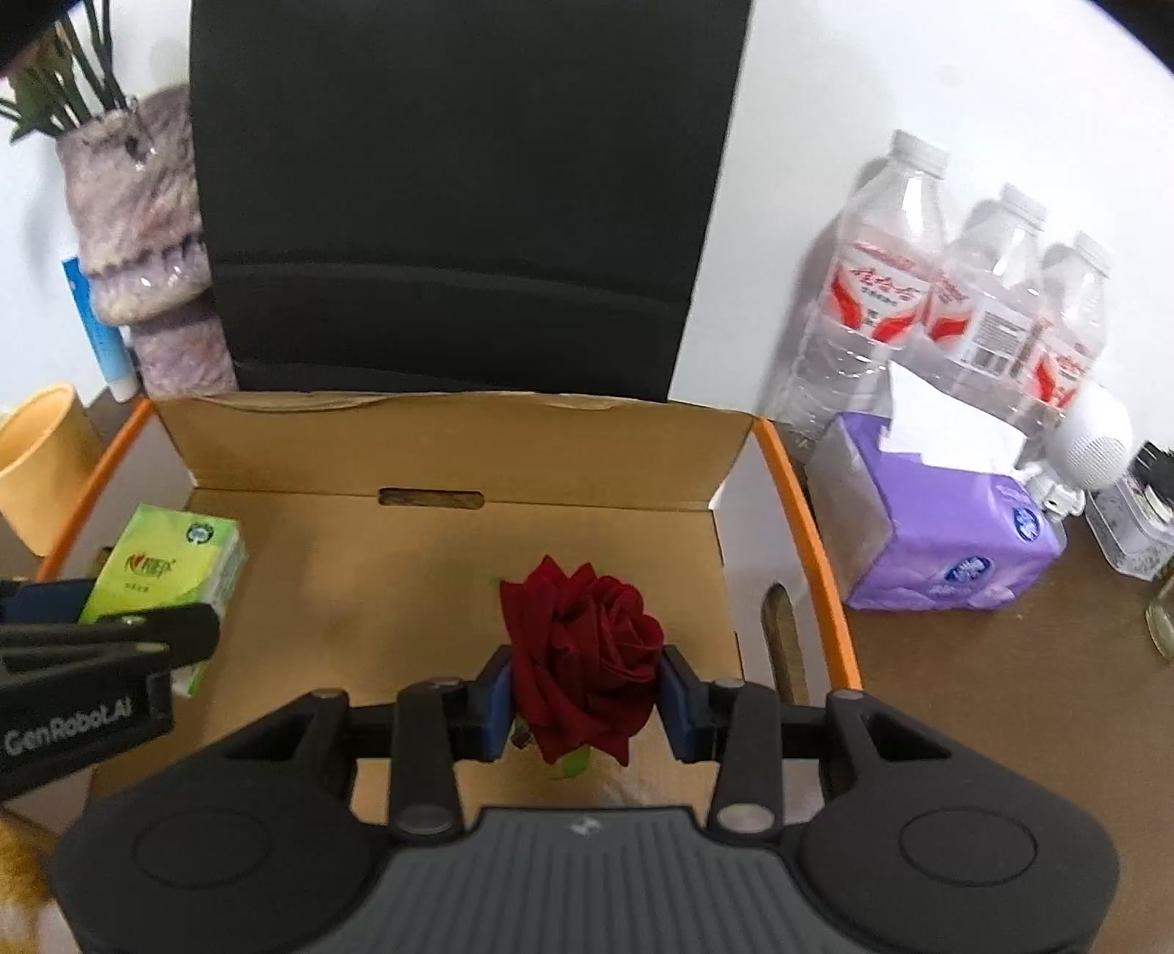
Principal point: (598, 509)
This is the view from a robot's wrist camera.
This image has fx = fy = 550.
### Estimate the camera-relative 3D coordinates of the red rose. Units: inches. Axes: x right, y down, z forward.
[0.0, 1.0, 5.0]

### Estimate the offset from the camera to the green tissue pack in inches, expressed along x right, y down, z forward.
[-5.6, 0.4, 5.9]

